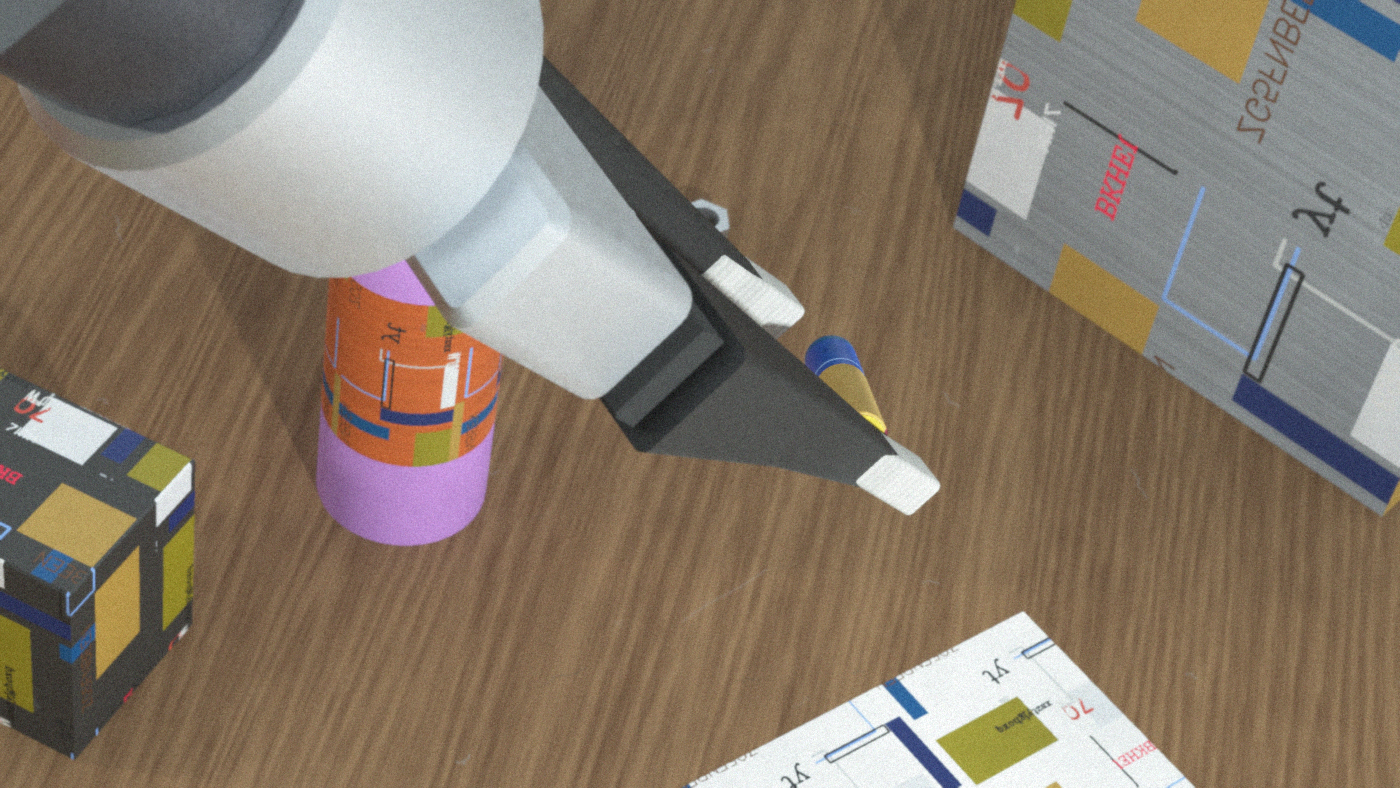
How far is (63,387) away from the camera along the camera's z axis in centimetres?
97.4

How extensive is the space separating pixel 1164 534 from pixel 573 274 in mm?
646

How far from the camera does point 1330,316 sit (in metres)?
0.995

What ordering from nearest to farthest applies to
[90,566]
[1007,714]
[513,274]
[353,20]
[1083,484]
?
[353,20], [513,274], [90,566], [1007,714], [1083,484]

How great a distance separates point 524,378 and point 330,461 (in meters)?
0.103

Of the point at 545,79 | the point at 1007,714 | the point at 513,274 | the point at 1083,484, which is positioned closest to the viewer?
the point at 513,274

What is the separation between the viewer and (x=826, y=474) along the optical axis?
0.485 metres

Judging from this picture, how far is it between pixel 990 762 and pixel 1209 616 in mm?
114

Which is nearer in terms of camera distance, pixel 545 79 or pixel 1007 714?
pixel 545 79

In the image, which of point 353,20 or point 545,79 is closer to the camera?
point 353,20

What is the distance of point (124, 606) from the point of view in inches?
33.30

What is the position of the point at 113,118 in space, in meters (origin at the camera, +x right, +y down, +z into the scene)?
(-0.076, -0.036, 0.352)

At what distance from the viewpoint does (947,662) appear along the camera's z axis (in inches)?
37.09

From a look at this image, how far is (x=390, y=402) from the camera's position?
2.938 feet

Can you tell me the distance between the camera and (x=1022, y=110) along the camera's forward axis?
105.0 centimetres

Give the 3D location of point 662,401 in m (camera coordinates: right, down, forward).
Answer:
(-0.006, 0.001, 0.418)

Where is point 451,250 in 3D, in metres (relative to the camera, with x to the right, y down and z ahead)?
(-0.035, -0.020, 0.387)

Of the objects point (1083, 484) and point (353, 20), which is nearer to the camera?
point (353, 20)

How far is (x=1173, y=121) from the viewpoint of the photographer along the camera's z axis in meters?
1.002

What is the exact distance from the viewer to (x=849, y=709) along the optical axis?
3.022 feet

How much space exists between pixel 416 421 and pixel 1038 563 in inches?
9.31

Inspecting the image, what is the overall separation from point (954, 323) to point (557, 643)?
235mm

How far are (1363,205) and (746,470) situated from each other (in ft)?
0.785
